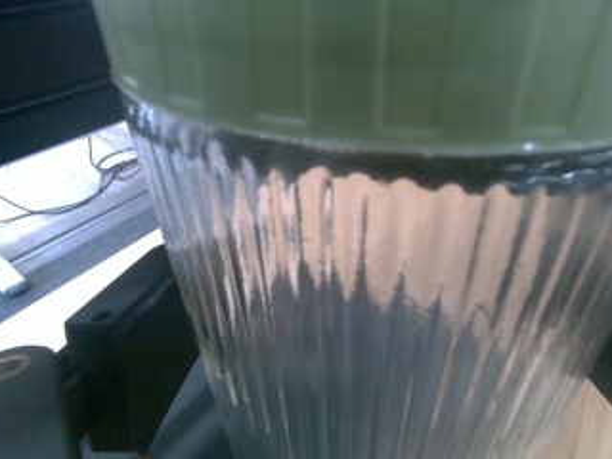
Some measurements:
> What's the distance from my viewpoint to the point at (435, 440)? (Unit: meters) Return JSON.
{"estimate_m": 0.060}
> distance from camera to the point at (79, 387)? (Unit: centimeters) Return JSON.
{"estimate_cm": 6.6}
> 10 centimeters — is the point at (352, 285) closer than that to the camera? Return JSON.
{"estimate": true}
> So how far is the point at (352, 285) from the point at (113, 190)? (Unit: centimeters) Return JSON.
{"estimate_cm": 209.5}
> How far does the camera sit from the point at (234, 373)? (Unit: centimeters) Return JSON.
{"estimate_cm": 6.6}
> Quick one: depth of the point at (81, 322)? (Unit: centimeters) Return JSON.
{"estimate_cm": 6.8}
